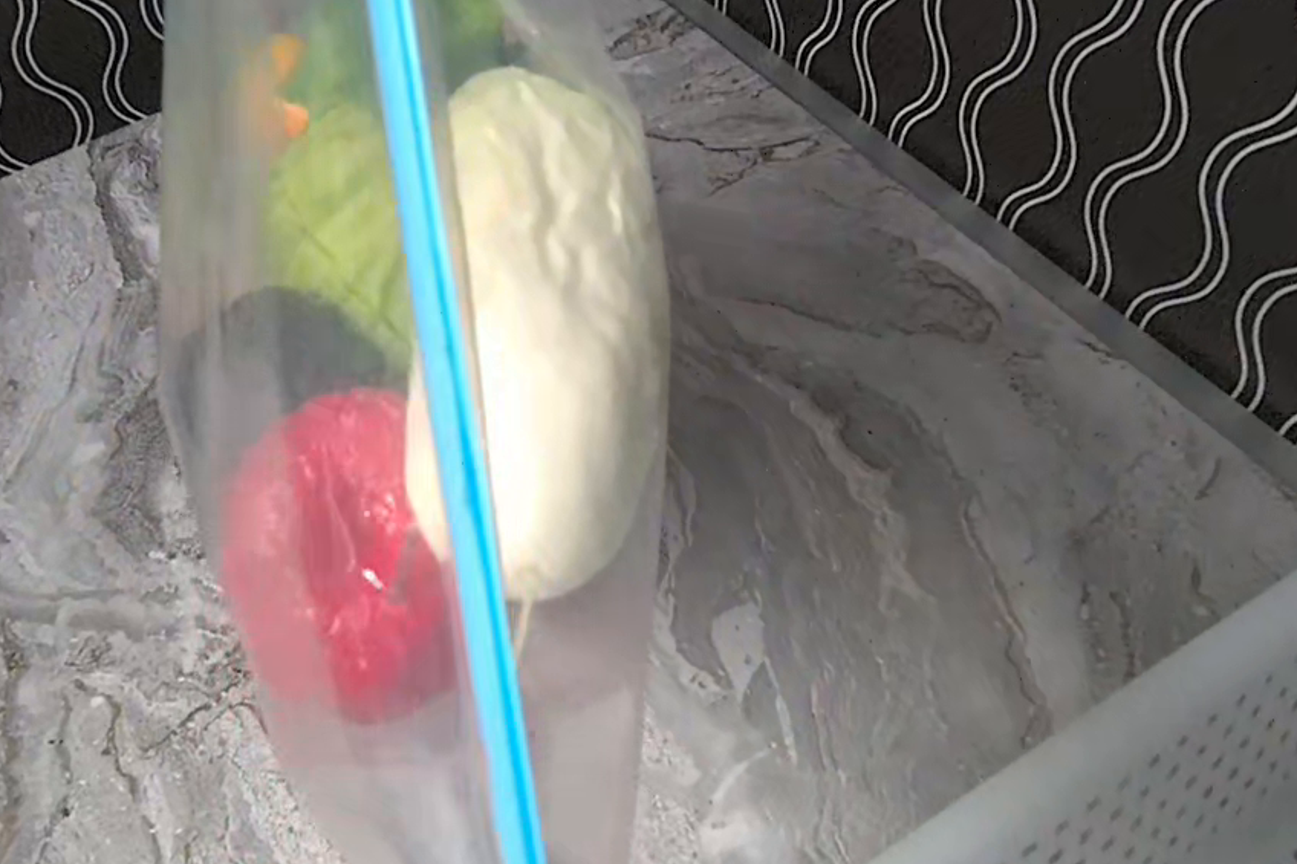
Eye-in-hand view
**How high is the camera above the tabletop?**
About 14 in.

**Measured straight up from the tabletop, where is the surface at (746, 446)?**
About 0 in.

